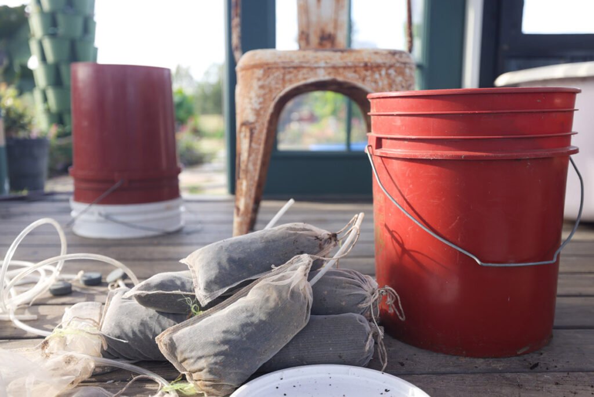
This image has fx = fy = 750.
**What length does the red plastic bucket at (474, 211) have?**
Probably 0.398m.

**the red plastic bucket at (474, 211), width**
About 0.281m across.

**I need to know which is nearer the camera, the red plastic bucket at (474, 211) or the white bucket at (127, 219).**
Should be the red plastic bucket.

